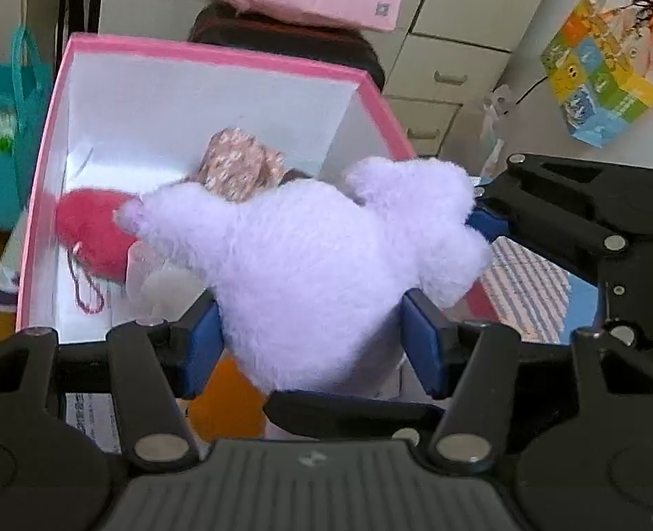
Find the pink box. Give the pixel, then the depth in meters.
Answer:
(193, 56), 0.300 meters

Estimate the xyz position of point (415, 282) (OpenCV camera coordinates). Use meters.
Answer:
(0.027, 0.005, 0.159)

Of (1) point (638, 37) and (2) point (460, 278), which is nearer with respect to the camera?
(2) point (460, 278)

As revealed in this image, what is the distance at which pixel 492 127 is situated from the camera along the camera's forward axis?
1.275 m

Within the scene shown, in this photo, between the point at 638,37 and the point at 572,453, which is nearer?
the point at 572,453

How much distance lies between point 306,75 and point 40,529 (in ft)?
1.082

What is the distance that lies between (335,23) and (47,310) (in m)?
0.792

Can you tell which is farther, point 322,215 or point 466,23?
point 466,23

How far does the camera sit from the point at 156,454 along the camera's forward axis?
0.060 m

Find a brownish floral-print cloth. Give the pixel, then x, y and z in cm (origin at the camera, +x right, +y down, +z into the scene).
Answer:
(238, 167), at (-5.0, -5.6, 28.9)

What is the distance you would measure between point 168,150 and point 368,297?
258mm

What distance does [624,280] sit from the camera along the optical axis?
5.37 inches

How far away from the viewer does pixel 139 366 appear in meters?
0.090

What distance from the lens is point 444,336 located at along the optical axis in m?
0.121

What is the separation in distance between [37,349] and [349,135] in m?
0.305

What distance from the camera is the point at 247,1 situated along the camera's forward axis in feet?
2.594

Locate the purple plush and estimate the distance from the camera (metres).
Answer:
(317, 277), 0.143 metres

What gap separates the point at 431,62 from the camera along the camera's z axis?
1194 millimetres

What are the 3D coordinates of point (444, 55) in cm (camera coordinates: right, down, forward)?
(30.2, -51.6, 119.1)

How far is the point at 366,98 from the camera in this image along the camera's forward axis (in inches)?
13.42
